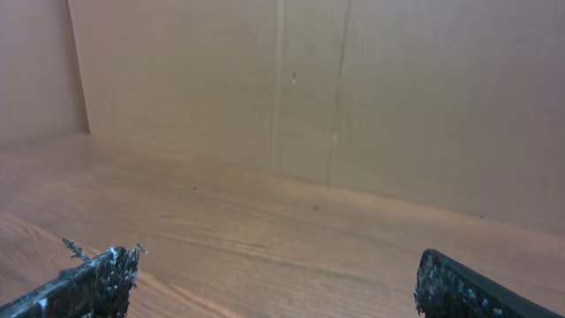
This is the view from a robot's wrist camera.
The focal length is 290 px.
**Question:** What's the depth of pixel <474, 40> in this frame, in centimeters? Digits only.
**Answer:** 46.8

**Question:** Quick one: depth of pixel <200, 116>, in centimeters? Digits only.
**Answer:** 74.5

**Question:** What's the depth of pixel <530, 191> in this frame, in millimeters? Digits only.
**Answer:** 499

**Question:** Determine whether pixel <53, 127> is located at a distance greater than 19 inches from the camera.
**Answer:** Yes

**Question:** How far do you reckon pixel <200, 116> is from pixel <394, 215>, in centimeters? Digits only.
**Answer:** 51.6

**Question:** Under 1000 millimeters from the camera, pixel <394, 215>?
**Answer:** Yes

